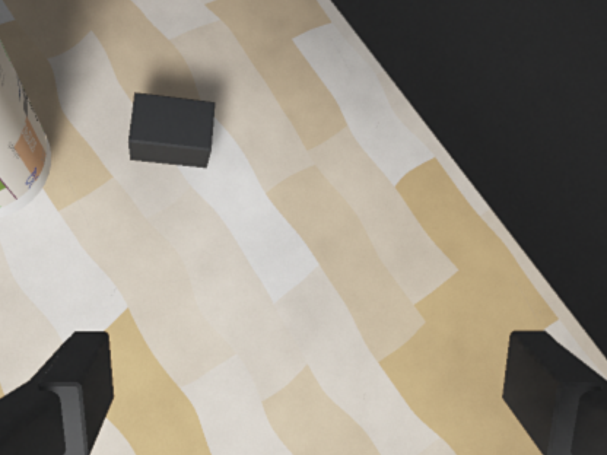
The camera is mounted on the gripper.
If I'm looking through this camera, how far away is the spot at 428,60? Round it. Answer: About 1.12 metres.
Give the depth of the block at 171,130 relative to the camera. Round it. Answer: About 0.28 metres.
Measured from the camera, is the spot at 584,253 farther than the spot at 13,285? Write 1 for yes and 0 for no. Answer: 1
Which lies at the greater depth: the spot at 213,86 or the spot at 520,158? Answer: The spot at 520,158.
At what distance from the camera does the spot at 295,108 appear? Round it. Answer: About 0.34 metres.
In the actual world, the block at 171,130 is how far from the spot at 13,285? Round it. Answer: About 0.11 metres.
Depth to the spot at 521,139, please. Round it. Answer: About 1.13 metres.
